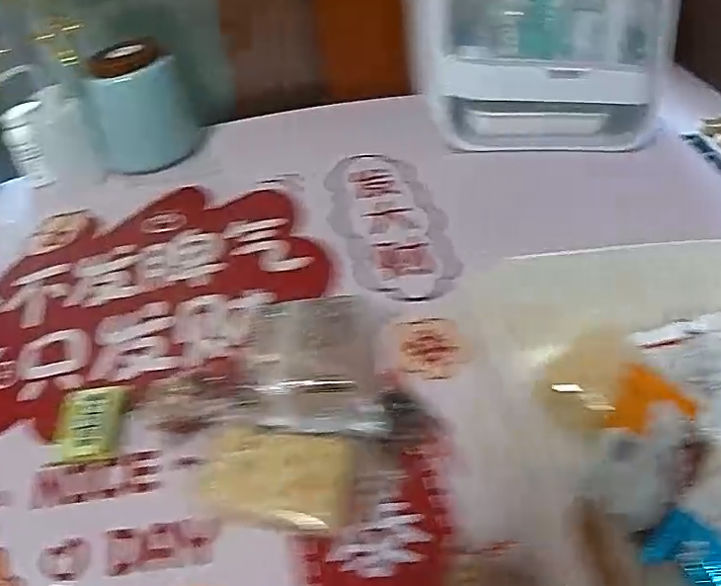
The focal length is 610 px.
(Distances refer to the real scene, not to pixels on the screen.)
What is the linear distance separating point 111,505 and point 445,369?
0.794 ft

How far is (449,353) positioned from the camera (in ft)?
1.392

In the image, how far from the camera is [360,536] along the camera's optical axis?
12.86 inches

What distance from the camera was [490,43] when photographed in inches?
21.64

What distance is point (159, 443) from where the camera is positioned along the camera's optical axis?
0.380 m

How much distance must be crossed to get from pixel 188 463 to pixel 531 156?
18.08 inches

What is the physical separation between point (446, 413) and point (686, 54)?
313.6 cm

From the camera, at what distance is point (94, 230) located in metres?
0.567

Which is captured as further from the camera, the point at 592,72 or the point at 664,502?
the point at 592,72

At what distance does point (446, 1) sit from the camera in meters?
0.506

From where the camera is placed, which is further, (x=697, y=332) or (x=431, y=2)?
(x=431, y=2)

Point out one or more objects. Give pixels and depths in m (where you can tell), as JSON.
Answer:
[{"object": "mint canister", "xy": [141, 107], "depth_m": 0.583}, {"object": "clear-wrapped grey pack", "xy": [320, 358]}, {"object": "white countertop cabinet", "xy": [536, 24], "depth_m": 0.547}, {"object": "small green packet", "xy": [93, 422], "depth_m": 0.374}]

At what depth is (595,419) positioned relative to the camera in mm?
351

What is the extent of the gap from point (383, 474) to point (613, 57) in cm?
46.4

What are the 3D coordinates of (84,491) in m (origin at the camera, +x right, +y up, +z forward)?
(-0.181, -0.125, 0.354)

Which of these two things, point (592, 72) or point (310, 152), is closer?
point (592, 72)

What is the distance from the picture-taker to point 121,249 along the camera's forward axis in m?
0.539

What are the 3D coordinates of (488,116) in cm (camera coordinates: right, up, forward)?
(12.9, 18.2, 58.9)
